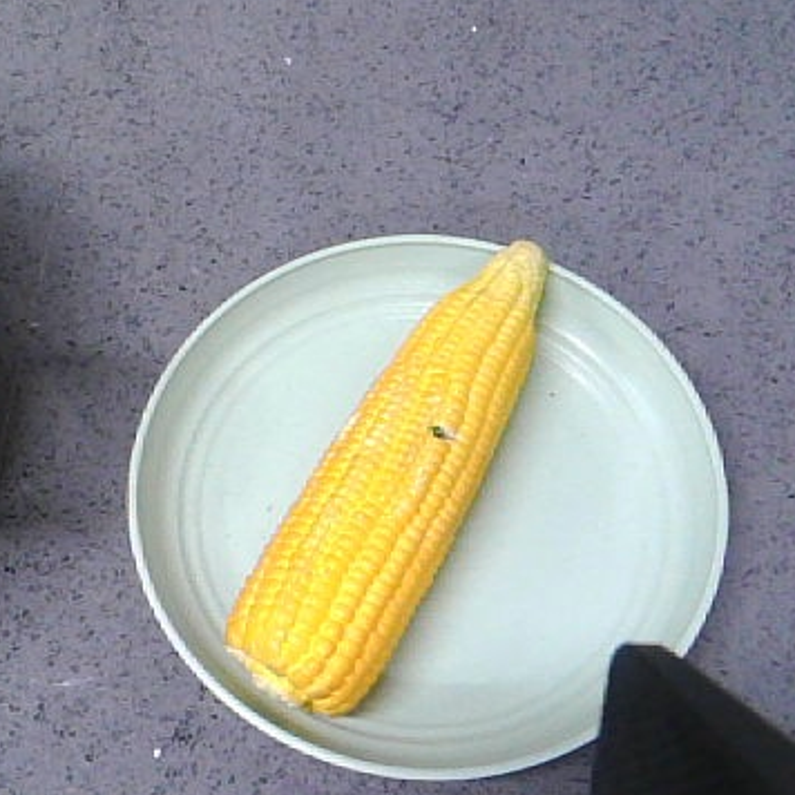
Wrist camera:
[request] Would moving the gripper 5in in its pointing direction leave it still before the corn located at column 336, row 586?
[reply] yep
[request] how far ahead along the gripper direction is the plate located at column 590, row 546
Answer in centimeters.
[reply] 23.1
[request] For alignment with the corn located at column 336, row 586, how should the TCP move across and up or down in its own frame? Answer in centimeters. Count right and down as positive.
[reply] 1.4, 8.5
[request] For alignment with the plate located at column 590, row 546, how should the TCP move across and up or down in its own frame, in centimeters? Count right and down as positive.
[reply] 10.1, 9.3
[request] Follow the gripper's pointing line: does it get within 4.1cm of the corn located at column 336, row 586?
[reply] nope
